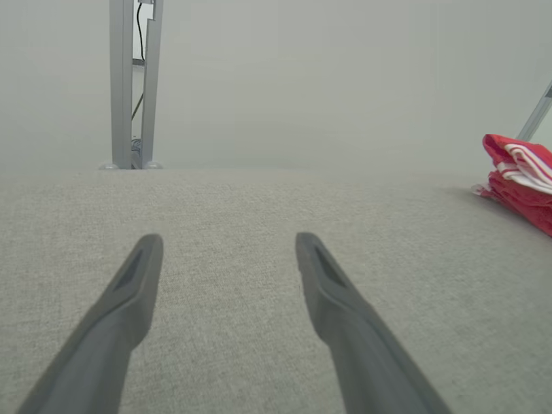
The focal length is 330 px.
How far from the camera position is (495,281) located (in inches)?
10.12

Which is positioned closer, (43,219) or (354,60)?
(43,219)

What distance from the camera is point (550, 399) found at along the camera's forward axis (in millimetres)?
175

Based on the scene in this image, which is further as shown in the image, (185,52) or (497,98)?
(497,98)

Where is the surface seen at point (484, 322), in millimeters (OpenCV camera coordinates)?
(125, 70, 211)

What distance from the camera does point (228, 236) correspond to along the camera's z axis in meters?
0.22

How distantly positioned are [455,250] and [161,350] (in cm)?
24.2

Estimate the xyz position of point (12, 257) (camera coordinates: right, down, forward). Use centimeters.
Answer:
(-14.3, 2.7, 16.3)

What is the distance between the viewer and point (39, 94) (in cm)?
42.8

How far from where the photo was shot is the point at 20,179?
23.8cm

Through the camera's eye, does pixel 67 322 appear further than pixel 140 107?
No

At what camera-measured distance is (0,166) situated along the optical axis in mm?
445

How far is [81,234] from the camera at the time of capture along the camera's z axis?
0.19 metres

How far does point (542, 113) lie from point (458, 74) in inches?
14.01

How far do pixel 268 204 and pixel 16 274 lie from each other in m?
0.18

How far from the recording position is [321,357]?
6.16 inches

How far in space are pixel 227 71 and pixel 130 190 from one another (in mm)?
363
